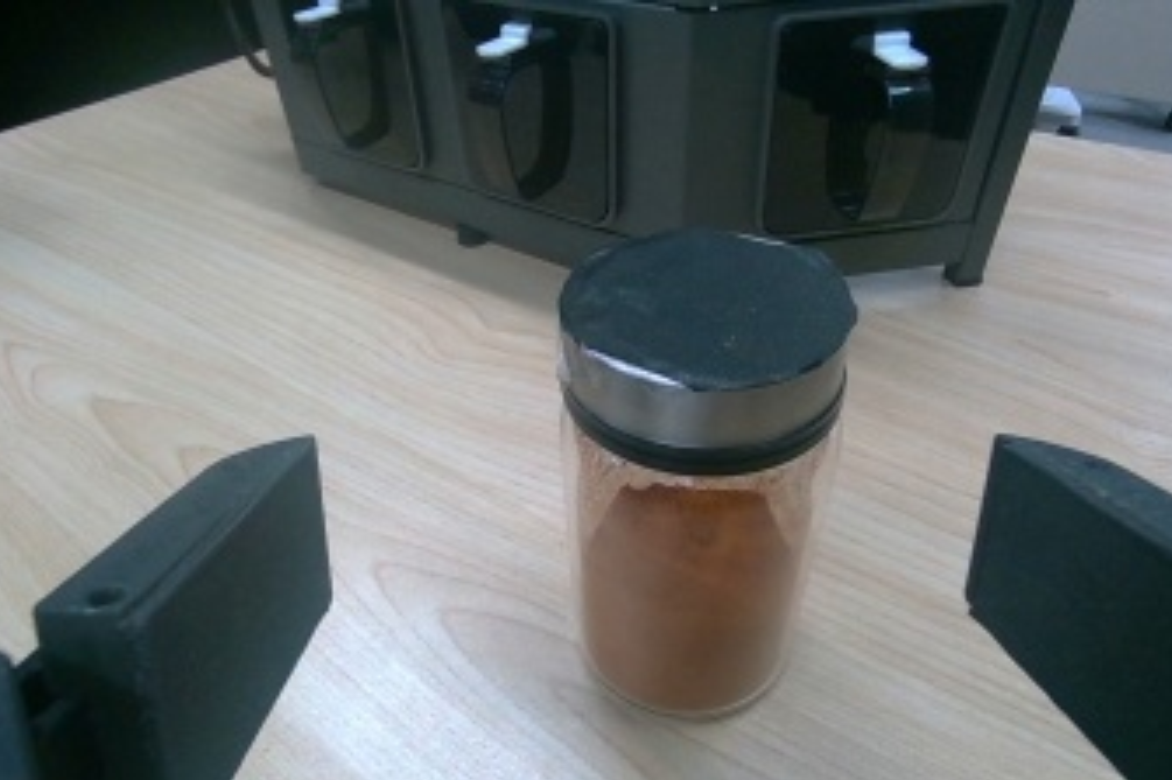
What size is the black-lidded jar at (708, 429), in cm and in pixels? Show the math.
Actual size ≈ 12.4 cm
Edges: (708, 232), (708, 715)
Size in pixels = 715 - 232 = 483 px
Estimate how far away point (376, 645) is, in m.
0.229
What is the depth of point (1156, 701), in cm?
7.3
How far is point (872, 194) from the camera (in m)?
0.296
